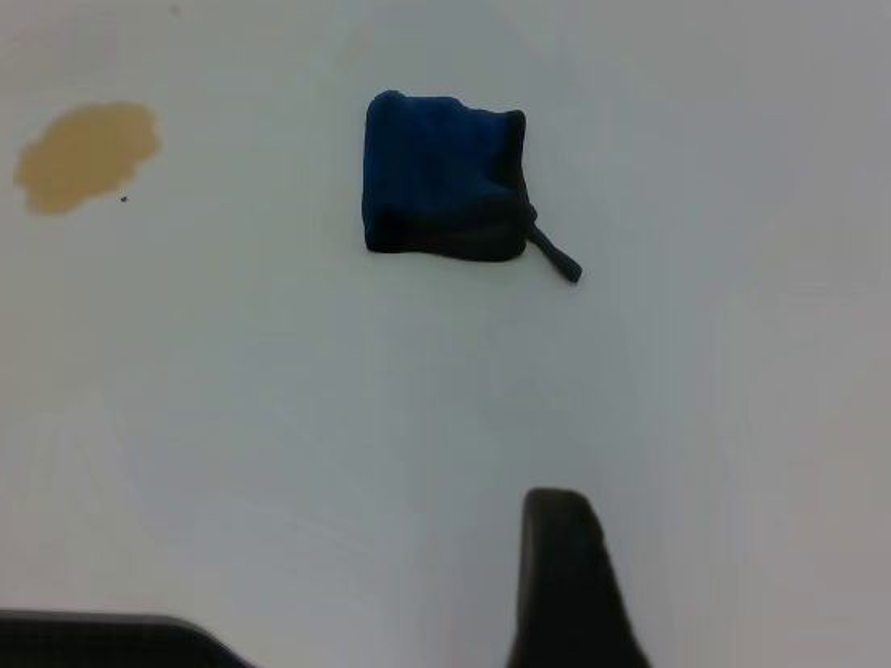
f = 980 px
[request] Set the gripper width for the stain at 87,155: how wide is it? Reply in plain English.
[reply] roughly 9.1 cm
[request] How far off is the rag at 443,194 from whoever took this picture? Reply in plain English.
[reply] Approximately 57.0 cm.
